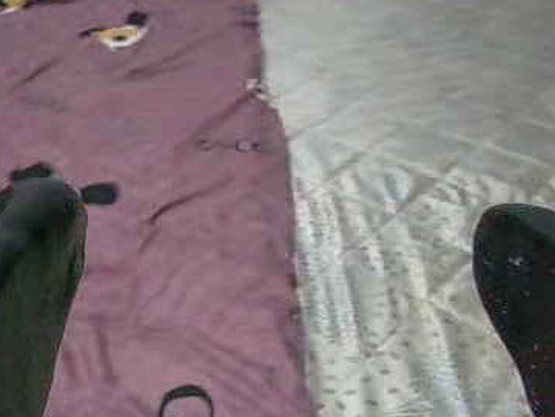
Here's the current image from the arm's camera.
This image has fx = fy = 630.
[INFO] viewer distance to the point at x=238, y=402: 47.5 cm
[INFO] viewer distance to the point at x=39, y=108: 86.7 cm
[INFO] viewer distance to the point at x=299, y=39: 110.1 cm
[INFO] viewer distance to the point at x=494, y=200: 71.3 cm
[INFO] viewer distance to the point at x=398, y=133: 83.4 cm
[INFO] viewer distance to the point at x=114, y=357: 51.6 cm
